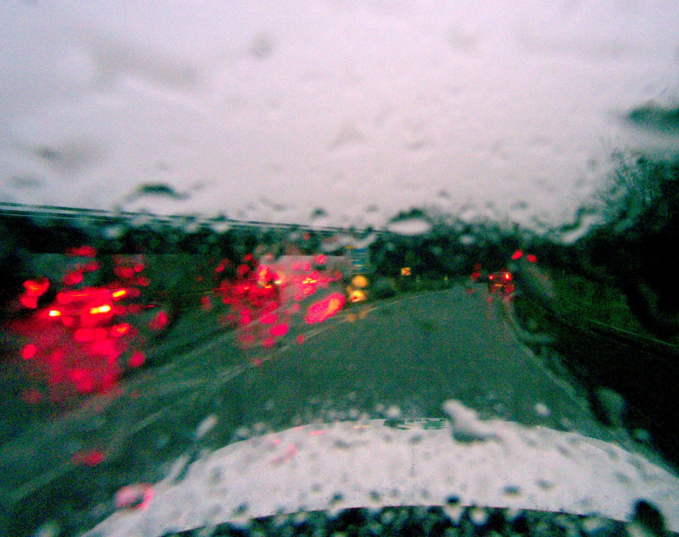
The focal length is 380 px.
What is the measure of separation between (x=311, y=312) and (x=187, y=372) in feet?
37.8

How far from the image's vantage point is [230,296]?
2246 cm

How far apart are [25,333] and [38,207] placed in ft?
77.6

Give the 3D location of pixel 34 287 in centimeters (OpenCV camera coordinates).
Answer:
(-878, 55, 1319)

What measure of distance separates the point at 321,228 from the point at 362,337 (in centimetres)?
2511

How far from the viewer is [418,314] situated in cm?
2552

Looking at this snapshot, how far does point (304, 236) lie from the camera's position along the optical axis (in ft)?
148

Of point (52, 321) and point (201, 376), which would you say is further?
point (52, 321)

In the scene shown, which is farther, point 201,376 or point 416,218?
point 416,218

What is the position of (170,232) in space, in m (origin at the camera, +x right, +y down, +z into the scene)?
(-14.48, -3.11, 37.46)

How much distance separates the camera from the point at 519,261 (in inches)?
719

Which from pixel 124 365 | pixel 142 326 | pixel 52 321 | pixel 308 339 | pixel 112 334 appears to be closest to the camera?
pixel 124 365

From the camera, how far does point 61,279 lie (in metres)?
13.2

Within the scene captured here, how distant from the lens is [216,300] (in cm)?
2170

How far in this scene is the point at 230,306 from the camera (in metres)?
22.3

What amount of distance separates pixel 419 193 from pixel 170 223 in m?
24.3

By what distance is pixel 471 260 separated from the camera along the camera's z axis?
166ft

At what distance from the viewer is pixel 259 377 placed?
601 cm

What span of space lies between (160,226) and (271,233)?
10108 mm

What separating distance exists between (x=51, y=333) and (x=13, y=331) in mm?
927

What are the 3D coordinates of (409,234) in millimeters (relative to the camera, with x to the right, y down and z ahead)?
(4917, -2273, 25788)

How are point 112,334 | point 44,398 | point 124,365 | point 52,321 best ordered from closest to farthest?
point 44,398, point 124,365, point 52,321, point 112,334

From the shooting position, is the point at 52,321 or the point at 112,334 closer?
the point at 52,321
